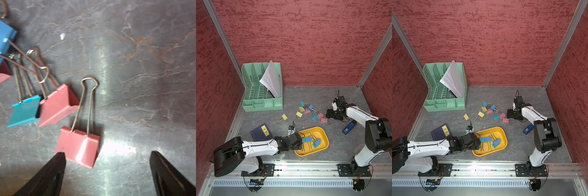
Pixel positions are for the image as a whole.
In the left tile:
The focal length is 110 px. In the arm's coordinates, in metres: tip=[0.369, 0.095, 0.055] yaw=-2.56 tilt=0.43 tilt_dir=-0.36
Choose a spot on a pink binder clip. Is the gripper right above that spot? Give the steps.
Pink binder clip: at (77, 147)
Spot straight below the gripper: (116, 134)
Error right in the picture ~ -0.044 m
Error up in the picture ~ -0.012 m
Picture right, in the arm's axes = (cos(yaw), sin(yaw)) = (cos(-2.56), sin(-2.56)) = (-0.836, -0.549)
Picture up, in the arm's axes = (-sin(yaw), cos(yaw)) = (0.549, -0.836)
Move = error right * picture right + error up * picture up = -0.044 * (-0.836, -0.549) + (-0.012) * (0.549, -0.836) = (0.030, 0.034) m
New position = tip + move = (0.369, 0.095) + (0.030, 0.034) = (0.399, 0.129) m
Distance to move = sqrt(0.030**2 + 0.034**2) = 0.045 m
Lined up (within 0.02 m)? 0.045 >= 0.02, so no
